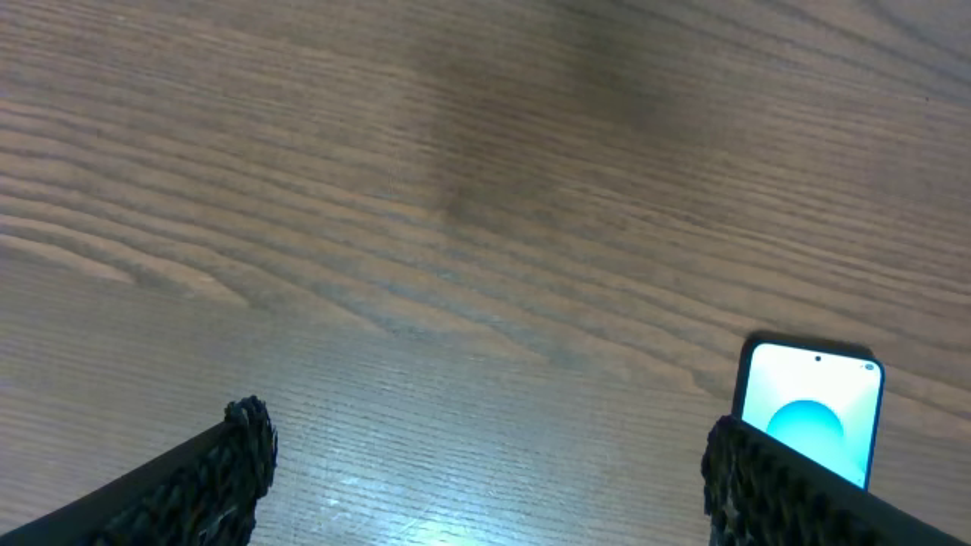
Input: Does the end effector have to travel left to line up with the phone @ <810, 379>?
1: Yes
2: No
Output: 2
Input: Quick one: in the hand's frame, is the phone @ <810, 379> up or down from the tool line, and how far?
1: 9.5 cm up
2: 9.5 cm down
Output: 2
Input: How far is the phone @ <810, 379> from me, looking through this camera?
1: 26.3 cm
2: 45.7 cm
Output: 1
